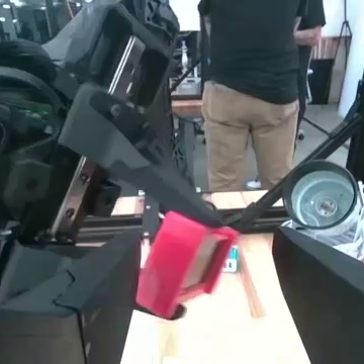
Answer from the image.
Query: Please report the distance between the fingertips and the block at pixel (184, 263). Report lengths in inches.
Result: Around 0.4 inches.
